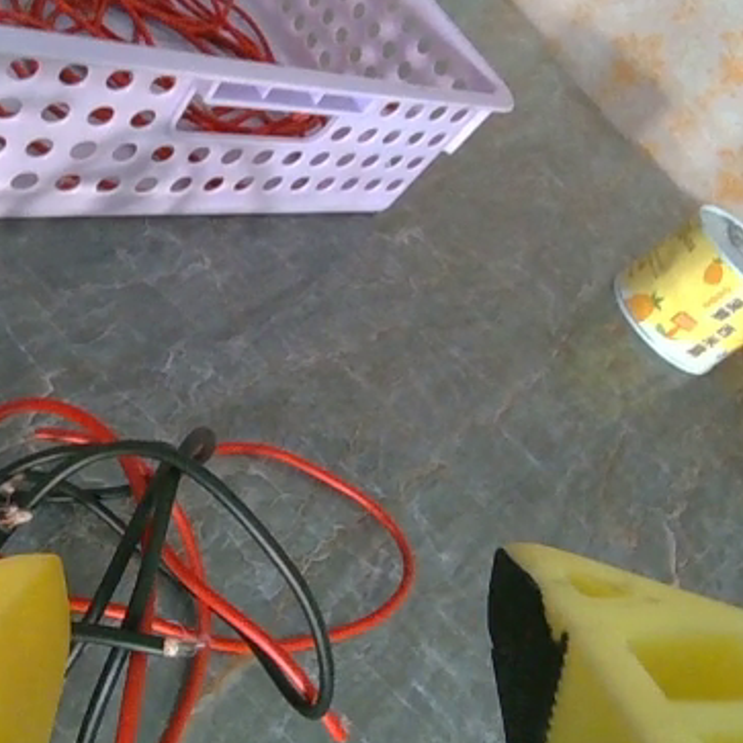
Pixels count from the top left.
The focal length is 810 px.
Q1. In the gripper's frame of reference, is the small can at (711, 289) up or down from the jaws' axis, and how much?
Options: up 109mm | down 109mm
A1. down 109mm

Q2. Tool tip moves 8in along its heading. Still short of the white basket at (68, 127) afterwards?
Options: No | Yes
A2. No

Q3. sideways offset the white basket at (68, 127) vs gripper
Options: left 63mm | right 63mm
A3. left 63mm

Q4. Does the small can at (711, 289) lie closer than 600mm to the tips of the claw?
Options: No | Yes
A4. Yes

